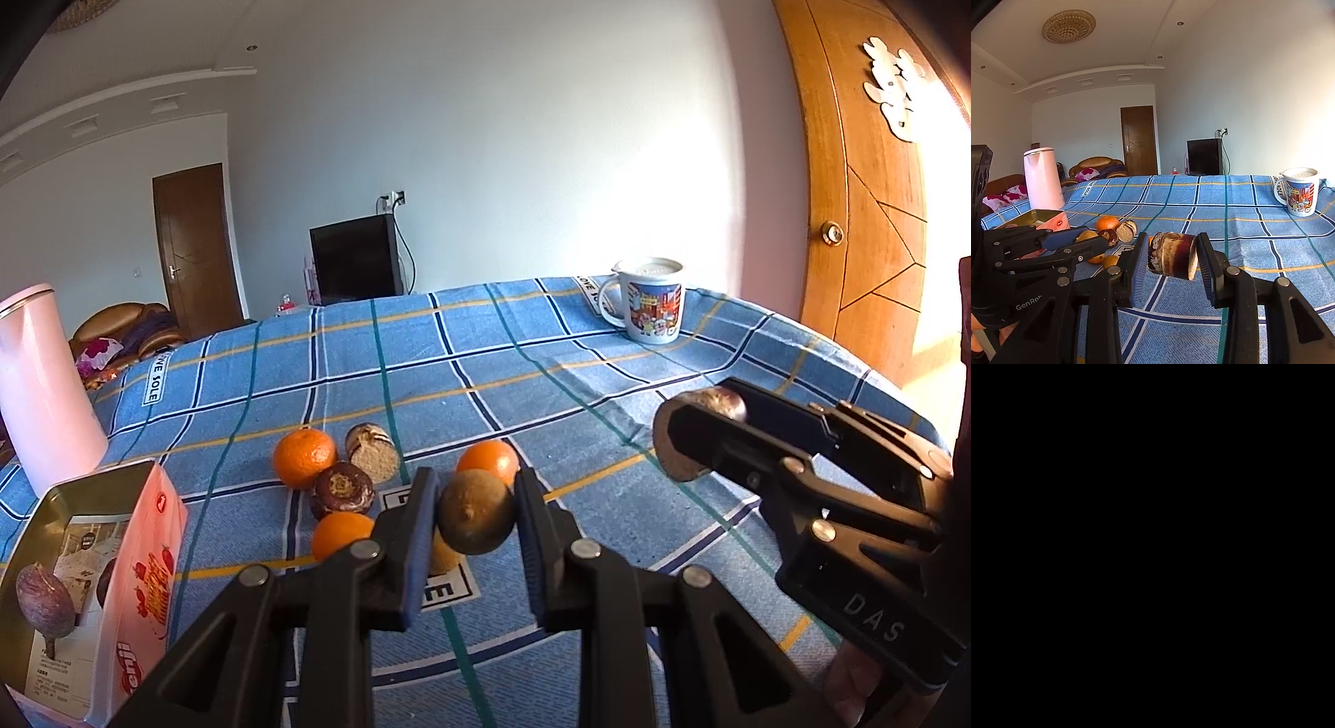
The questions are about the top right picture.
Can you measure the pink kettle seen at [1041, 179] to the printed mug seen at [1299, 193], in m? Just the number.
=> 0.72
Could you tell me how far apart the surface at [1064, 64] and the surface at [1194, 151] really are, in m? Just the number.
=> 3.23
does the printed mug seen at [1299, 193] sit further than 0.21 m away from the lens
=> Yep
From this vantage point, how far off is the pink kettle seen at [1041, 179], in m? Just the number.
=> 0.49
